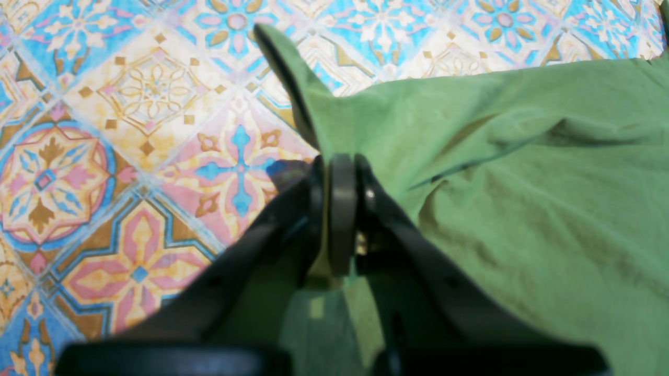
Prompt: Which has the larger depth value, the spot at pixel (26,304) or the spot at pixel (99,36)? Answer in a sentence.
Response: Of the spot at pixel (26,304) and the spot at pixel (99,36), the camera is farther from the spot at pixel (99,36).

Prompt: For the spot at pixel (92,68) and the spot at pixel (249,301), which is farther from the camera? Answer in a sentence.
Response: Ranking the spot at pixel (92,68) and the spot at pixel (249,301) by depth, the farther comes out as the spot at pixel (92,68).

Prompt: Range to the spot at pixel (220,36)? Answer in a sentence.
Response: The spot at pixel (220,36) lies at roughly 22.9 cm from the camera.

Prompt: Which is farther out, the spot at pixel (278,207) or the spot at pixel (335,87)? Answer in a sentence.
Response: For the spot at pixel (278,207) versus the spot at pixel (335,87), the deeper object is the spot at pixel (335,87).

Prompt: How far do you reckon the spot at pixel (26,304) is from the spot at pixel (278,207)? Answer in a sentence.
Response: The spot at pixel (26,304) and the spot at pixel (278,207) are 19.0 cm apart.

